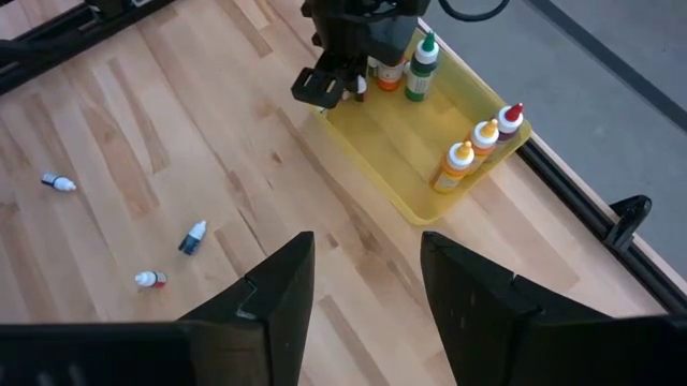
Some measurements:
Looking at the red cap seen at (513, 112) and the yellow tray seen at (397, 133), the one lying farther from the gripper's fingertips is the yellow tray.
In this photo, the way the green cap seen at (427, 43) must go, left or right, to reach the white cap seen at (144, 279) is left.
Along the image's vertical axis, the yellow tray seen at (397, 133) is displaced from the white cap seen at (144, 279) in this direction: up.
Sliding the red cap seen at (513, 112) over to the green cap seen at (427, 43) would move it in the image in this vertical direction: up.
